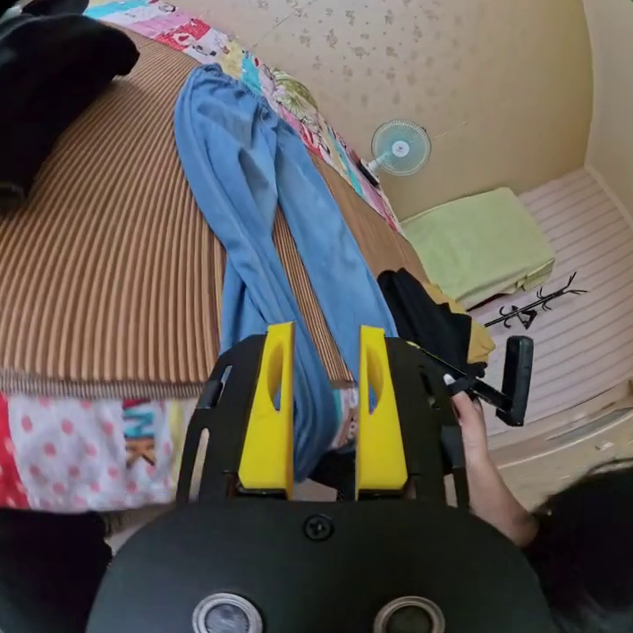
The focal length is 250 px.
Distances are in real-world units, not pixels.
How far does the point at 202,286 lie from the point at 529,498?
163.6cm

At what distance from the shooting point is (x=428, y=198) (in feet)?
6.940

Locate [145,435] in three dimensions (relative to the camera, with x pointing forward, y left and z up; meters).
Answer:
(0.145, 0.125, -0.083)

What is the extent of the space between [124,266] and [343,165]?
1.203m

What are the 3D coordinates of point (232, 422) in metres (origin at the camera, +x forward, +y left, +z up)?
(0.075, 0.028, -0.034)

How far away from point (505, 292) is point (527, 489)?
1.742 metres

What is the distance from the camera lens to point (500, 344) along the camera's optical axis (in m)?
2.089

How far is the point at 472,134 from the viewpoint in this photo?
1460 millimetres

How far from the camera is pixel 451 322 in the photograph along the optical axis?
0.711m

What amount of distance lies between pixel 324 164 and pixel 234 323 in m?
0.843

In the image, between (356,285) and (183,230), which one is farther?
(356,285)

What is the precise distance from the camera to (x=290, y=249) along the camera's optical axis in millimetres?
415

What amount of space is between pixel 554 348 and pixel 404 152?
7.589ft

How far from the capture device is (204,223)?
11.02 inches

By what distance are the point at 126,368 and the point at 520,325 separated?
2.727 metres

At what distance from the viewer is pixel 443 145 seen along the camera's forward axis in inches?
61.93

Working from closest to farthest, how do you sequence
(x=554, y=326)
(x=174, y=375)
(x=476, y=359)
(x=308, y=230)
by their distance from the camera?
1. (x=174, y=375)
2. (x=308, y=230)
3. (x=476, y=359)
4. (x=554, y=326)

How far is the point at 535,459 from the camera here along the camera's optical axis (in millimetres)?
1138

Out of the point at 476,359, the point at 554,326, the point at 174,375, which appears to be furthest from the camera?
the point at 554,326

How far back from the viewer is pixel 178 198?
260 mm

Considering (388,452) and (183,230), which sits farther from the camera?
(183,230)

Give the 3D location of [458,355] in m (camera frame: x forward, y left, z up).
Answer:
(0.628, -0.394, -0.104)

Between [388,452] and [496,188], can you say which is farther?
[496,188]
